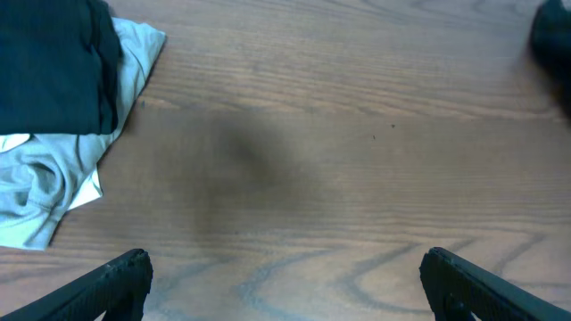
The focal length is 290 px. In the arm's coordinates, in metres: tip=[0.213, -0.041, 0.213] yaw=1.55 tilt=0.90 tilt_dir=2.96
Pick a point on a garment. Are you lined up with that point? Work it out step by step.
Garment: at (48, 165)
Where the gripper would land if lowered vertically: (241, 282)
Offset right in the picture ≈ -0.184 m
Offset up in the picture ≈ 0.092 m
Picture right, in the arm's axes = (cos(yaw), sin(yaw)) = (cos(1.55), sin(1.55)) = (0.021, 1.000)
Picture up, in the arm's axes = (-sin(yaw), cos(yaw)) = (-1.000, 0.021)
Move = offset right × picture right + offset up × picture up = -0.184 × (0.021, 1.000) + 0.092 × (-1.000, 0.021) = (-0.096, -0.182) m
Target = tip + move = (0.213, -0.041) + (-0.096, -0.182) = (0.117, -0.223) m
Length of the move = √((-0.096)² + (-0.182)²) = 0.206 m
Lined up (within 0.02 m)? 0.206 ≥ 0.02, so no
